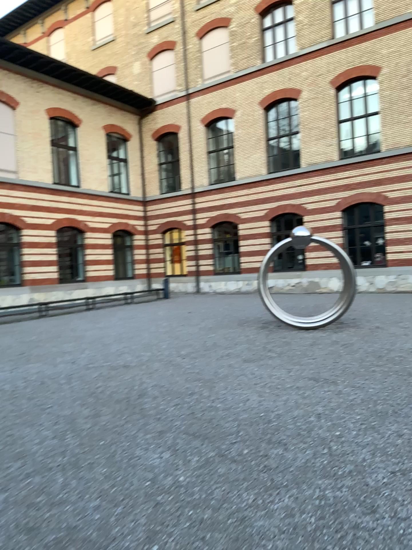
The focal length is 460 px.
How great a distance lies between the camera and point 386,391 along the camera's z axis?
4.76 meters

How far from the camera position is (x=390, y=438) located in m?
3.66

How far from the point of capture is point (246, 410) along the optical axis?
15.0 feet

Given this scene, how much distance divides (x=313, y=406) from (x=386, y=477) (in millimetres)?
1500

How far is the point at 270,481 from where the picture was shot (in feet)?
10.3

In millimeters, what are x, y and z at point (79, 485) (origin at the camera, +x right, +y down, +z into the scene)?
(-882, 1519, 3215)

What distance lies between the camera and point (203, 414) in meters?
4.53

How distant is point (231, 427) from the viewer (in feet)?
13.7

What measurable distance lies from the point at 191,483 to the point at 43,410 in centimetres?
237

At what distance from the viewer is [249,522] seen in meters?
2.68

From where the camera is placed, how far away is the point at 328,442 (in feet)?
12.1

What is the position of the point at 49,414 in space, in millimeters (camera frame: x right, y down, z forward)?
(-1614, 1508, 4746)

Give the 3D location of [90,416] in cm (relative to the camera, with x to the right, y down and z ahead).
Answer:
(-116, 149, 462)

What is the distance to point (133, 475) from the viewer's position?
333cm
